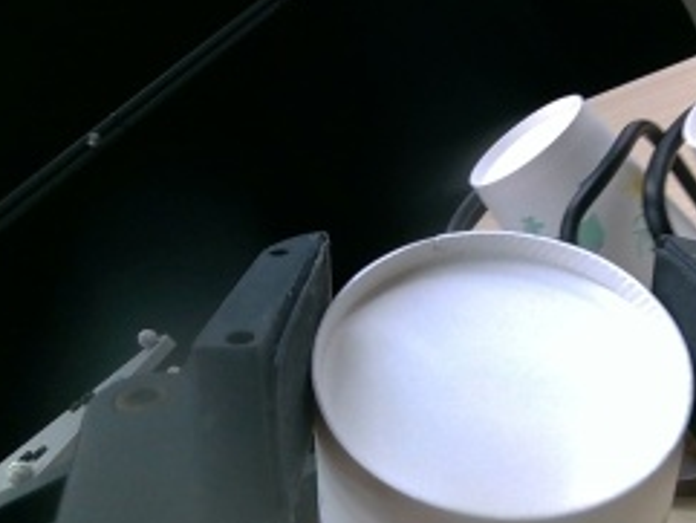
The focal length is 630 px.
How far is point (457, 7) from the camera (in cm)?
144.9
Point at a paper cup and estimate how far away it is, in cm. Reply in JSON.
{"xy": [501, 365], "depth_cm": 8.5}
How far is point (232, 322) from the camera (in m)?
0.074
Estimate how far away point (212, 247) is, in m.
1.251
